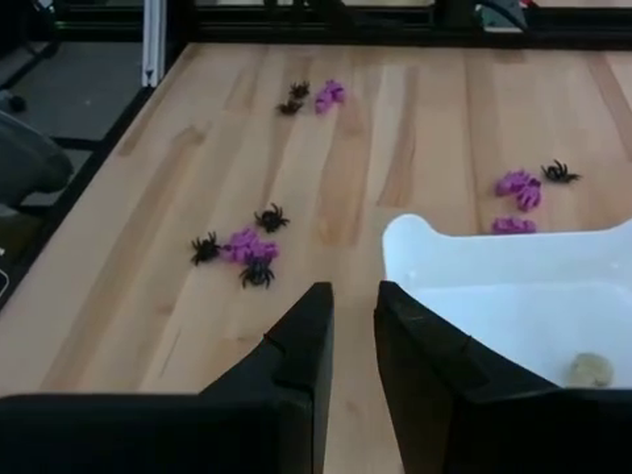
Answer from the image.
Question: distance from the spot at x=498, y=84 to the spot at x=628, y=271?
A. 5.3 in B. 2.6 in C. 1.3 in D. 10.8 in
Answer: D

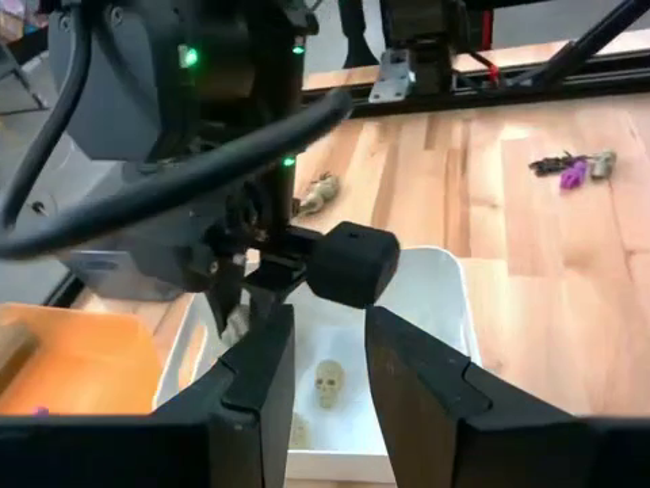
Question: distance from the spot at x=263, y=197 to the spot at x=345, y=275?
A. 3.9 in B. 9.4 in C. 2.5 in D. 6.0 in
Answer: C

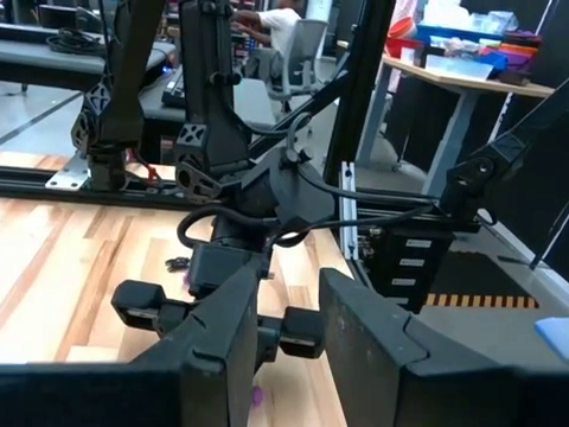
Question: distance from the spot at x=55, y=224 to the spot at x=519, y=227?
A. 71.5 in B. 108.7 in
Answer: B

